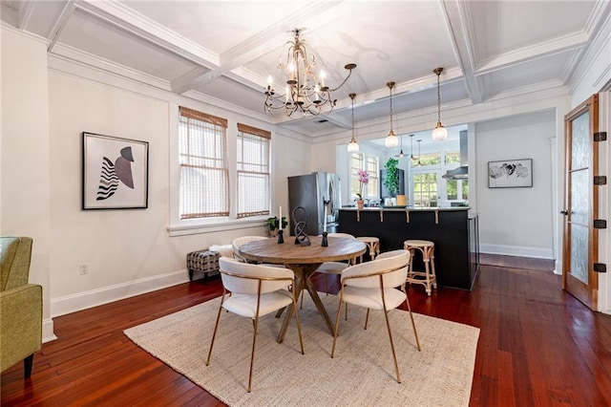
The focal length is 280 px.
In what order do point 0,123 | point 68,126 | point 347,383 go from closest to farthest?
point 347,383 < point 0,123 < point 68,126

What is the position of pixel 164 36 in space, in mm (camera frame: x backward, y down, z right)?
(-2562, -1535, -1298)

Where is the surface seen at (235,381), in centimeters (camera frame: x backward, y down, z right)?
(-176, 113, -44)

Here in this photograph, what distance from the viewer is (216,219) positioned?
174 inches

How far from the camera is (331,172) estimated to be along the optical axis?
20.3 ft

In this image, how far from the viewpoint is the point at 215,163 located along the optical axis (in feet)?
14.2

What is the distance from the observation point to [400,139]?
26.0ft

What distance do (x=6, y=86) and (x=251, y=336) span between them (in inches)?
108

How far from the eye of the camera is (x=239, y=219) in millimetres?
4715

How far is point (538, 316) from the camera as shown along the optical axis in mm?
2660

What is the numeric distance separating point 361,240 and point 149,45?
3.26m

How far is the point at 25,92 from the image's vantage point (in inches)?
87.9

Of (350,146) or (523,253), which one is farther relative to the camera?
(523,253)

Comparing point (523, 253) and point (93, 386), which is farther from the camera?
point (523, 253)

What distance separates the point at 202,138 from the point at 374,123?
128 inches

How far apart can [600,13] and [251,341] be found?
3.93 m

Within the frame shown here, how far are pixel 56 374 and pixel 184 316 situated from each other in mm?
992

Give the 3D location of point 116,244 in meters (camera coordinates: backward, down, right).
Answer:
(-3.24, 0.47, -2.20)

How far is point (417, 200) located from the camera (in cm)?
888

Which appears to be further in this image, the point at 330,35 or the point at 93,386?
the point at 330,35

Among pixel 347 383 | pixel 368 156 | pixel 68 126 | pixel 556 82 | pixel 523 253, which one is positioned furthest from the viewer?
pixel 368 156

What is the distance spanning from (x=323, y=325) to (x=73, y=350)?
1994mm

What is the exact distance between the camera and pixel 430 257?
11.4ft
